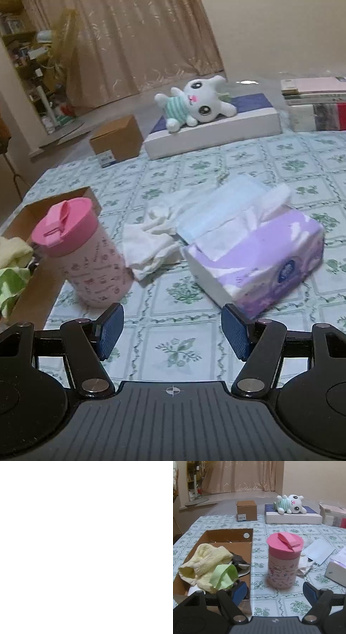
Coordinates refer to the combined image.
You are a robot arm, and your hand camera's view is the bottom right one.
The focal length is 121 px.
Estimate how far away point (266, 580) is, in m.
0.361
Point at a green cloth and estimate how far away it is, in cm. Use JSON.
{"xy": [224, 576], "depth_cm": 26.6}
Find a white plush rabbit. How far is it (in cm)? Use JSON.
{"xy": [291, 504], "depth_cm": 67.2}
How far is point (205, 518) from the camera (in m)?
0.739
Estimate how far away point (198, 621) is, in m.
0.048
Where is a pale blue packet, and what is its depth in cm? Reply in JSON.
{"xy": [319, 551], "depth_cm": 48.0}
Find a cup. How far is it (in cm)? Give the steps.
Position in the image: (284, 560)
Edge pixels: (268, 557), (298, 564)
Size in the image = sqrt((298 - 268)**2 + (564 - 557)**2) = 31 px
Actual size ~ 7.9 cm
Distance from the camera = focal length * actual size / size in the image = 121 * 7.9 / 31 = 30.8 cm
